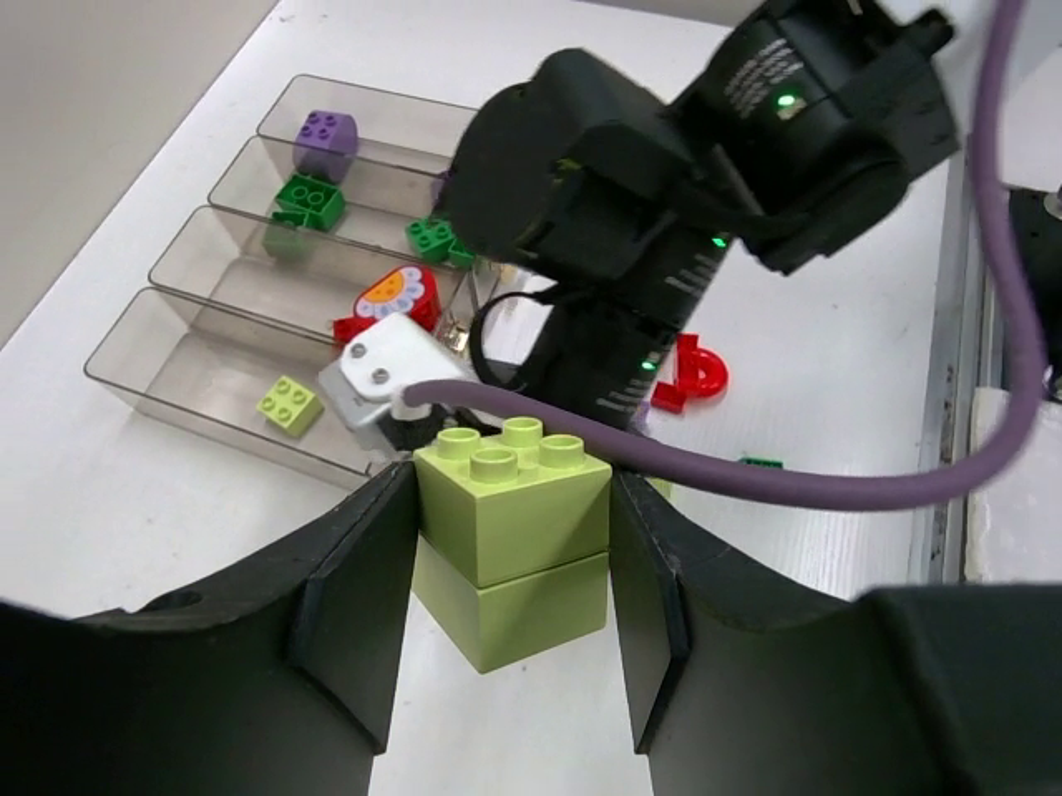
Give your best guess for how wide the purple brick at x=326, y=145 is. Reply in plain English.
The estimated width of the purple brick at x=326, y=145 is 53 mm.
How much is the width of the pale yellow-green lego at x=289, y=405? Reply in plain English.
The pale yellow-green lego at x=289, y=405 has a width of 39 mm.
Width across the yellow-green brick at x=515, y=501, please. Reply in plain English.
A gripper closing on the yellow-green brick at x=515, y=501 needs an opening of about 41 mm.
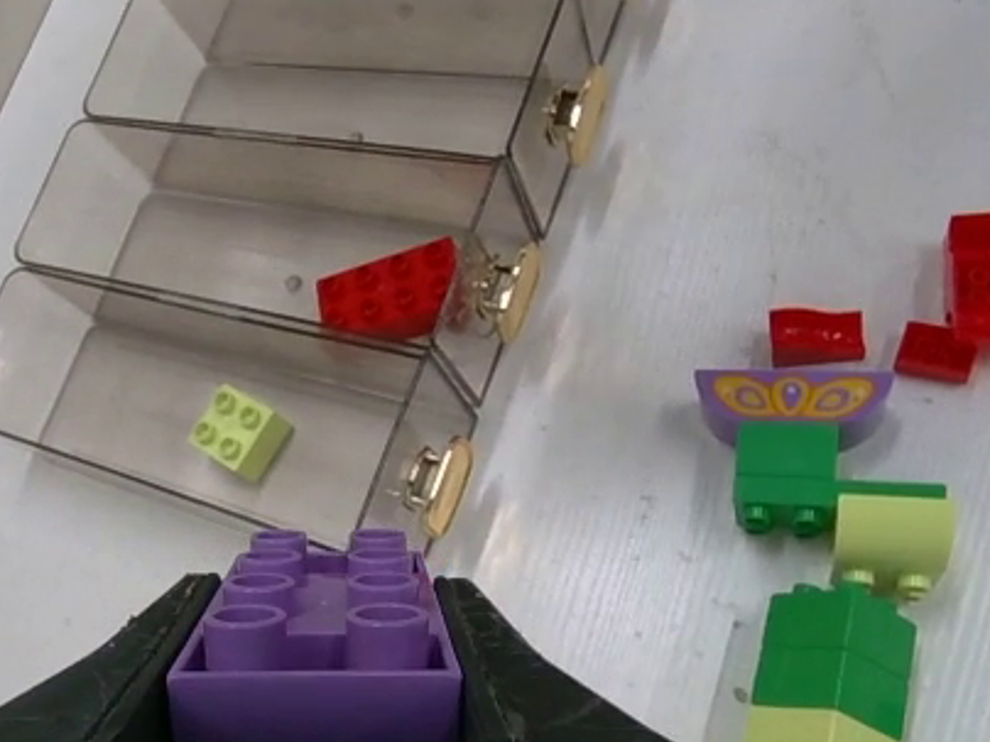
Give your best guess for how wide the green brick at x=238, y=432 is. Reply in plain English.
The estimated width of the green brick at x=238, y=432 is 37 mm.
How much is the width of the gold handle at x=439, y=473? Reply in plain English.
The gold handle at x=439, y=473 has a width of 23 mm.
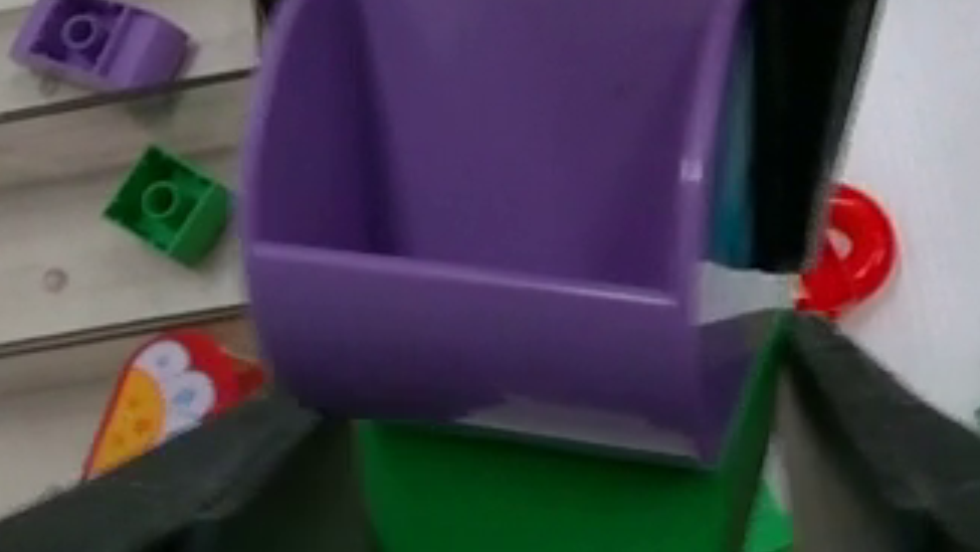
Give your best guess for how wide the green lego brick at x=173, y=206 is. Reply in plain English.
The estimated width of the green lego brick at x=173, y=206 is 39 mm.
